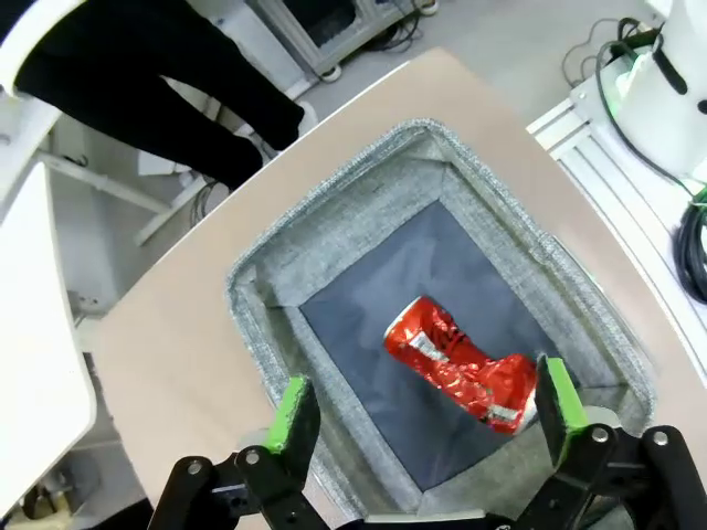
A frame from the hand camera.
Going by depth from the camera, is the red can @ (458, 358) the nearer one relative to the basket @ (333, 248)? Answer yes or no. Answer: yes
Tell me whether the surface at (38, 385) is closer to the camera than the surface at (429, 131). Answer yes or no. Answer: no
Could you estimate how far the surface at (551, 380) is from the camera? Answer: about 12.1 cm
does the surface at (577, 245) sit further than 10 cm away from the lens
Answer yes or no. Answer: yes
